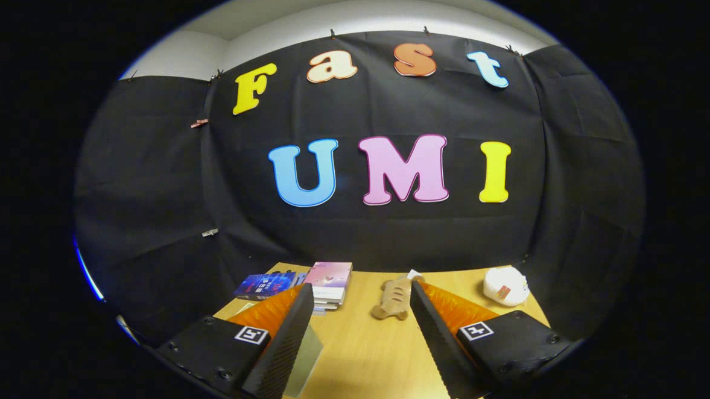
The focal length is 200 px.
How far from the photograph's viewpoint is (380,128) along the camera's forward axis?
0.780 m

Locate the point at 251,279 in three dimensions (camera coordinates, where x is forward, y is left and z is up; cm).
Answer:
(72.3, 46.2, -40.0)

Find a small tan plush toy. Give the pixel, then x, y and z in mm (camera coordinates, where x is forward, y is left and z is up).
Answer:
(394, 298), at (542, -121, -357)

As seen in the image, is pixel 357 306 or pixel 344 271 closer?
pixel 357 306

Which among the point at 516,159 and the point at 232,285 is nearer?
the point at 516,159

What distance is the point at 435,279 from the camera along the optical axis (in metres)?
0.701

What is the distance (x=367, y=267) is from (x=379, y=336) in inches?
18.42

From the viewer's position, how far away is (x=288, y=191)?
908 mm

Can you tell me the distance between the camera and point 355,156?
0.822 m

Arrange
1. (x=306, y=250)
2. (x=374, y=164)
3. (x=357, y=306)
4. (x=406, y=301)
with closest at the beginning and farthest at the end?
(x=406, y=301)
(x=357, y=306)
(x=374, y=164)
(x=306, y=250)

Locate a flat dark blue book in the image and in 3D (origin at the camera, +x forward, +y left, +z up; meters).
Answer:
[264, 283], at (0.685, 0.377, -0.390)

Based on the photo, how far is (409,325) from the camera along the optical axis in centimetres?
46.8

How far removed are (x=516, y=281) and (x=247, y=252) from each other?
52.07 inches

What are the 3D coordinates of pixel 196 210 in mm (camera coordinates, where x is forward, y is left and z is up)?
(891, 933, -60)

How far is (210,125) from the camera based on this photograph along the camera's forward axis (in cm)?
94.9

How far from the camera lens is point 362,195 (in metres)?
0.845

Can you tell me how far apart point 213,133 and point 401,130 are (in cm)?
111.3

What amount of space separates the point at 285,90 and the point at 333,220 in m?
0.808

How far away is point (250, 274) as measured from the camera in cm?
102.8
